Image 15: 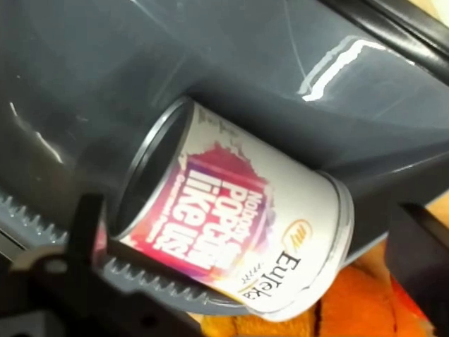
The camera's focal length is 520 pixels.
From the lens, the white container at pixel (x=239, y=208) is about 22.5 cm away.
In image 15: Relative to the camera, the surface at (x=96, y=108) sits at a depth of 29.0 cm.
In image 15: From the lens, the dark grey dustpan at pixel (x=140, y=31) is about 24.3 cm away.
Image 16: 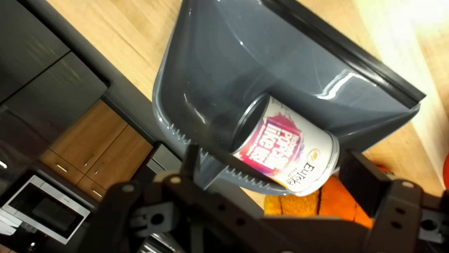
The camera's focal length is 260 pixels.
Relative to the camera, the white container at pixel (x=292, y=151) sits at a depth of 25.2 cm.
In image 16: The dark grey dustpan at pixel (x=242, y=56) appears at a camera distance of 27.7 cm.
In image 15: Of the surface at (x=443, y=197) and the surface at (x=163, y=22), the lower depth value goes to the surface at (x=163, y=22).
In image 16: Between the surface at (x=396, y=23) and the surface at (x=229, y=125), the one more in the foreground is the surface at (x=396, y=23).
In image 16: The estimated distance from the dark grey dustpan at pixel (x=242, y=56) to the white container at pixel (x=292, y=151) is 11.4 cm.
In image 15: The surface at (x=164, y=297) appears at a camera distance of 29.3 cm.
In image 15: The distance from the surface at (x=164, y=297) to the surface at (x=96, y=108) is 11.5 cm.
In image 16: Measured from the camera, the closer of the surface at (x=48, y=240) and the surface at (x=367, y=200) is the surface at (x=367, y=200).
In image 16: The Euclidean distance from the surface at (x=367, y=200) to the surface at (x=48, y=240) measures 254.0 cm.
